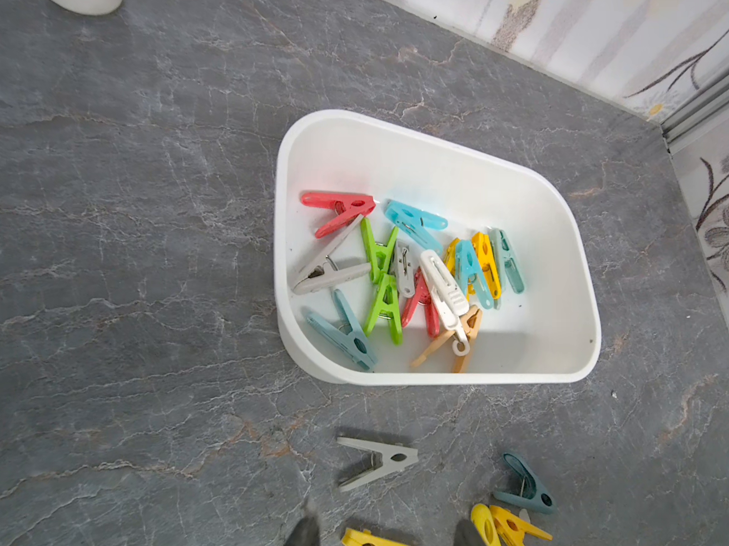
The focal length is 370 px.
A person stands across from the camera looking straight at it. To that person, is the teal clothespin located at (535, 499) on the left or right side of the green clothespin located at (380, 253)?
Answer: Left
In a coordinate system for this image where y increases upward, would the white clothespin located at (398, 457) get a lower y value than the green clothespin located at (380, 253)?
Answer: Yes
Looking from the camera, should the label 'the teal clothespin located at (535, 499) is on the right of the green clothespin located at (380, 253)' be rejected?
Answer: No
